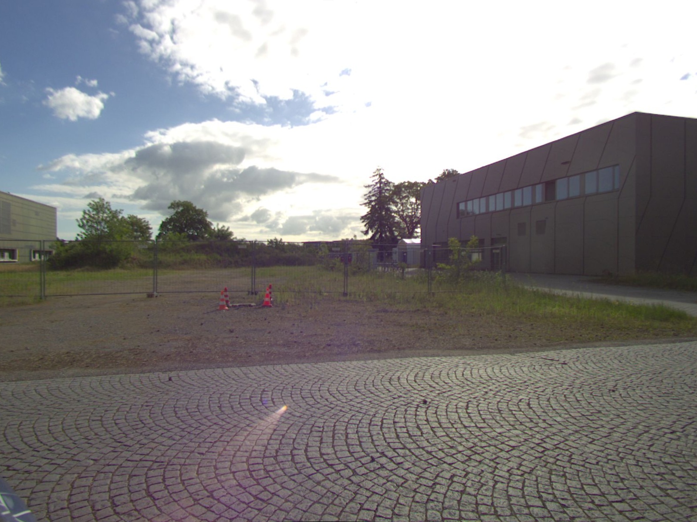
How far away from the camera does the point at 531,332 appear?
924 cm

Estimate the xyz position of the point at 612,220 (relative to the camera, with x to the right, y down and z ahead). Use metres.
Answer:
(16.97, -2.53, 28.68)

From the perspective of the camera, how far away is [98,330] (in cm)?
873

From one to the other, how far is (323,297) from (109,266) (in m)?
41.0

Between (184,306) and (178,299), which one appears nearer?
(184,306)

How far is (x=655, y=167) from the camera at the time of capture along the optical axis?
27495 mm

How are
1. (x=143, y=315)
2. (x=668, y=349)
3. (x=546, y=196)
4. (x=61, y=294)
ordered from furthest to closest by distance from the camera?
(x=546, y=196) → (x=61, y=294) → (x=143, y=315) → (x=668, y=349)

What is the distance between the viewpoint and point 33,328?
9.19 m

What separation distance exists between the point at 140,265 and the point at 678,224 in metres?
51.5

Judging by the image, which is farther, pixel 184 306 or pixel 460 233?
pixel 460 233

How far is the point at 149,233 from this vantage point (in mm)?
76247

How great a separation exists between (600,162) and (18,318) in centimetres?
3230

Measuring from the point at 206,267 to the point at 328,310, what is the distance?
50.7m

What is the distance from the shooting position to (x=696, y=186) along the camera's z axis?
28259 mm

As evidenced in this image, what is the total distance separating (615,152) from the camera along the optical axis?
1122 inches

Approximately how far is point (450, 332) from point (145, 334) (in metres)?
6.17

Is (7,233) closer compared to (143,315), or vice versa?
(143,315)

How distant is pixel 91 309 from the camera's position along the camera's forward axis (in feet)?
40.7

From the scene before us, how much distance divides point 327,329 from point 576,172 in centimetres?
2881

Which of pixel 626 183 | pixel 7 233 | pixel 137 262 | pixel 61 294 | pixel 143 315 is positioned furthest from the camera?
pixel 7 233

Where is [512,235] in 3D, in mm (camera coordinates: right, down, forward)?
(14196, -2130, 38347)

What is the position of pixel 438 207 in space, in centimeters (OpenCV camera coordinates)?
(1035, -609, 5098)

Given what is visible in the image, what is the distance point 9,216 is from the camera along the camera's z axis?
59559mm
